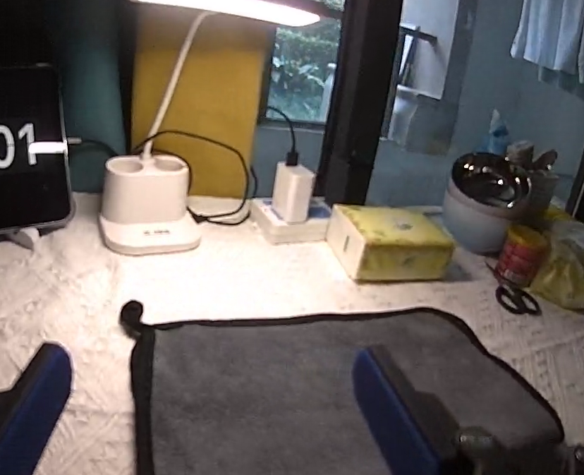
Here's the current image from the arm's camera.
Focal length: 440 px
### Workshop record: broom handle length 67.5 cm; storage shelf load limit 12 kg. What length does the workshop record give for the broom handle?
The record gives the broom handle's length as 67.5 cm.

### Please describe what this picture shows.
A dark grey cloth lies on a white-covered table in front of a gripper, with a lit desk lamp, a charger, a yellow box, scissors and various containers arranged behind it near a window.

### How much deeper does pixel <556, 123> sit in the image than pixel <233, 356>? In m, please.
Around 1.603 m deeper.

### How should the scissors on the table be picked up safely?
By the handles, keeping clear of the blades.

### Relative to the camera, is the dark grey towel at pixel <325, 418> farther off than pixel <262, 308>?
No.

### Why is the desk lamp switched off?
It is not off; the lamp is lit.

